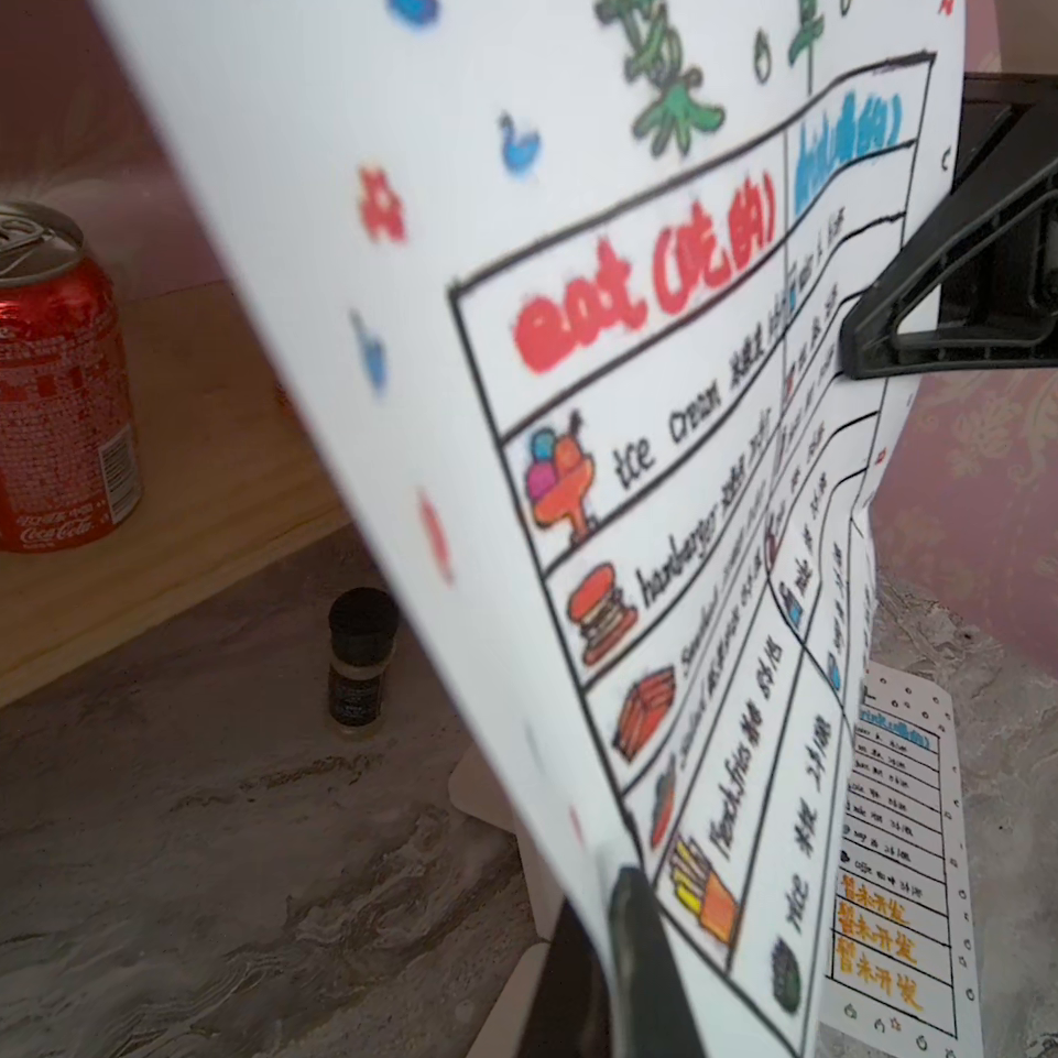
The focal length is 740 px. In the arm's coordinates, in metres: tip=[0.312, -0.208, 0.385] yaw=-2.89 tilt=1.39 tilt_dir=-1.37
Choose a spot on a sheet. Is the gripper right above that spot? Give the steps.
Sheet: pixel (547, 93)
Spot straight below the gripper: (610, 901)
Gap right in the picture ≈ -0.026 m
Gap up in the picture ≈ 0.035 m
Picture right, in the arm's axes = (cos(yaw), sin(yaw)) = (cos(-2.89), sin(-2.89)) = (-0.969, -0.249)
Picture up, in the arm's axes = (-sin(yaw), cos(yaw)) = (0.249, -0.969)
Move = gap right × picture right + gap up × picture up = -0.026 × (-0.969, -0.249) + 0.035 × (0.249, -0.969) = (0.034, -0.027) m
New position = tip + move = (0.312, -0.208) + (0.034, -0.027) = (0.346, -0.235) m
Length of the move = √(0.034² + (-0.027)²) = 0.043 m
Lined up (within 0.02 m)? 0.043 ≥ 0.02, so no
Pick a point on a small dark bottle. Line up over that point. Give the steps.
Small dark bottle: pixel (364, 666)
Spot straight below the gripper: (610, 901)
Gap right in the picture ≈ -0.080 m
Gap up in the picture ≈ 0.253 m
Picture right, in the arm's axes = (cos(yaw), sin(yaw)) = (cos(-2.89), sin(-2.89)) = (-0.969, -0.249)
Picture up, in the arm's axes = (-sin(yaw), cos(yaw)) = (0.249, -0.969)
Move = gap right × picture right + gap up × picture up = -0.080 × (-0.969, -0.249) + 0.253 × (0.249, -0.969) = (0.141, -0.225) m
New position = tip + move = (0.312, -0.208) + (0.141, -0.225) = (0.453, -0.433) m
Length of the move = √(0.141² + (-0.225)²) = 0.266 m
Lined up before the move (within 0.02 m)? 0.266 ≥ 0.02, so no
